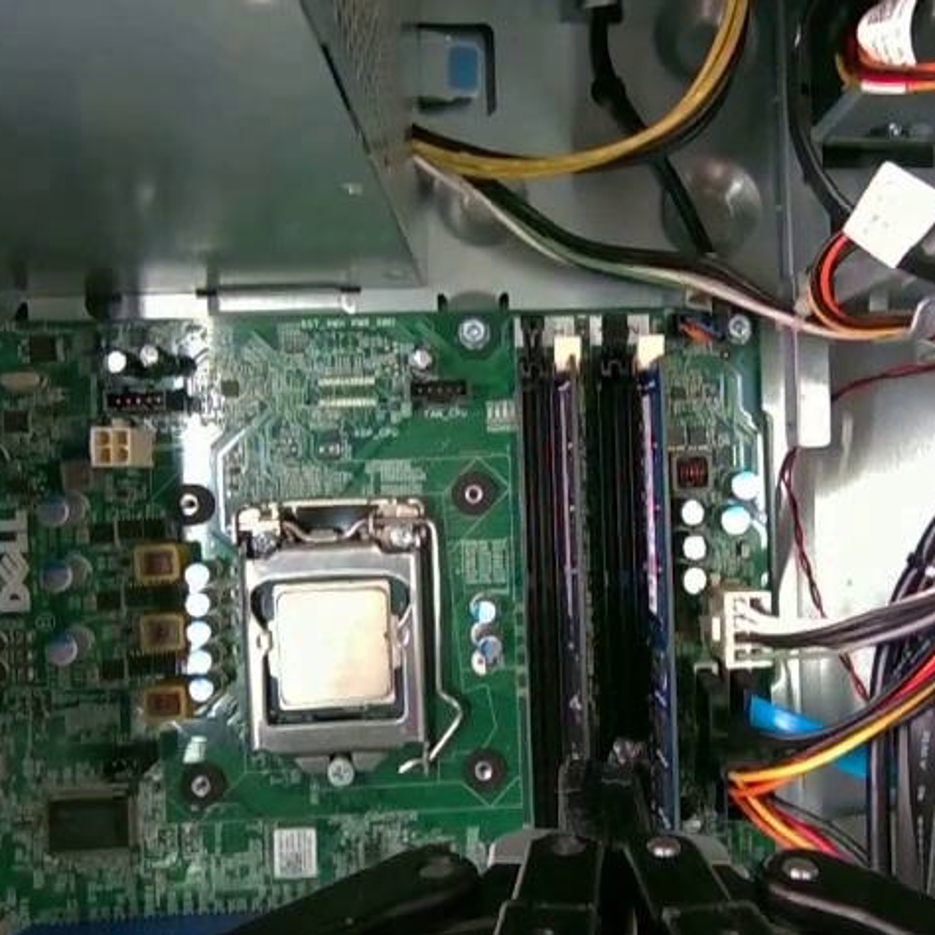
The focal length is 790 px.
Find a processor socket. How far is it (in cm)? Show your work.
Position in the image: (334, 647)
Edge pixels: (337, 502), (343, 753)
Span in the image = √((343 - 337)² + (753 - 502)²) = 251 px
Actual span ≈ 6.6 cm
Depth = focal length × actual span / span in the image = 790 × 6.6 / 251 = 20.8 cm
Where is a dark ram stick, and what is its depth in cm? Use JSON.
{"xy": [632, 551], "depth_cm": 20.5}
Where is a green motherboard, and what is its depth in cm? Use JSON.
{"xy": [318, 373], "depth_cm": 20.9}
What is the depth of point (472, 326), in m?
0.209
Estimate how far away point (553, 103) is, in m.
0.223
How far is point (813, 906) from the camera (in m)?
0.090
